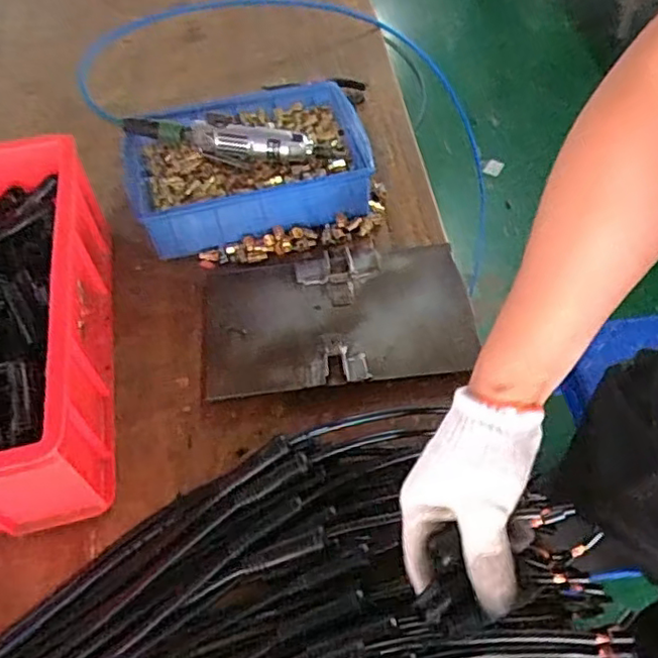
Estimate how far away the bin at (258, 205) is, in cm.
81.2
